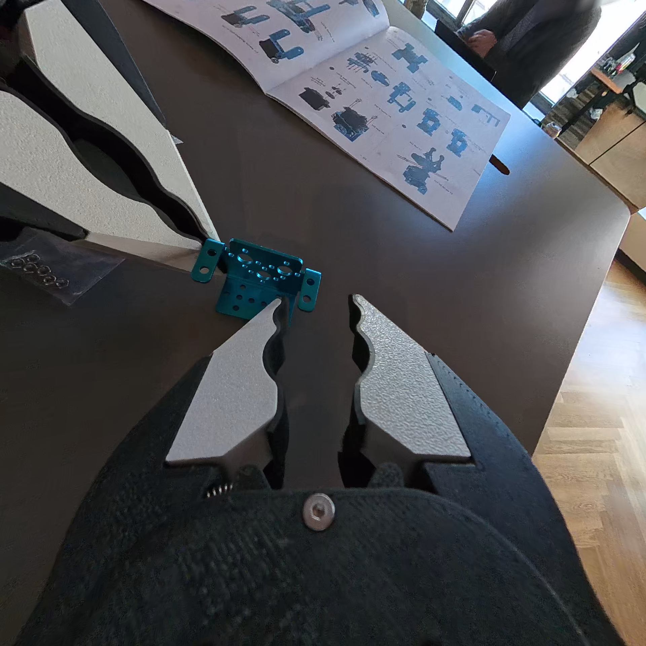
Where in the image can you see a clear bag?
(52, 276)

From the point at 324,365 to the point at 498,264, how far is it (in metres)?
0.199

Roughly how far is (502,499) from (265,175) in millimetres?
227

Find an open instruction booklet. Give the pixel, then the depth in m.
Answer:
[384, 87], 0.306 m

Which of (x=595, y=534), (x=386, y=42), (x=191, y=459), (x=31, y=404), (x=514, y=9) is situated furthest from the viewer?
(x=595, y=534)

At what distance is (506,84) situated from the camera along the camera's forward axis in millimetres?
1355

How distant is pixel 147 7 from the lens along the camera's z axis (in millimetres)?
240

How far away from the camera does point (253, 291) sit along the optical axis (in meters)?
0.159

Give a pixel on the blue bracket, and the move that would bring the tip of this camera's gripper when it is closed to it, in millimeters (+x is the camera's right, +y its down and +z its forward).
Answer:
(258, 279), offset (-35, -12, 2)

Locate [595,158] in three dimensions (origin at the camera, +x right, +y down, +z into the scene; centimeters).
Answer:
(203.1, -122.3, 202.1)

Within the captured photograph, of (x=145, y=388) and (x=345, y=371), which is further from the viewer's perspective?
(x=345, y=371)

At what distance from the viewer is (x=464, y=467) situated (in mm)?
61

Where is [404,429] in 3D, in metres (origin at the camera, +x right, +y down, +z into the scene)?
(0.021, 0.027, 0.069)

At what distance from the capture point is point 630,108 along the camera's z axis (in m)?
2.170

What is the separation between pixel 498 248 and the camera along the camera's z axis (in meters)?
0.258

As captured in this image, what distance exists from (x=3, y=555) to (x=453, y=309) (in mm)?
264

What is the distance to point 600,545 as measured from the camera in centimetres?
135.0

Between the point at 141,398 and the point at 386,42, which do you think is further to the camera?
the point at 386,42

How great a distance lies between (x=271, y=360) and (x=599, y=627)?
3.57 inches

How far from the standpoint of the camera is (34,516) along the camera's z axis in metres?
0.105
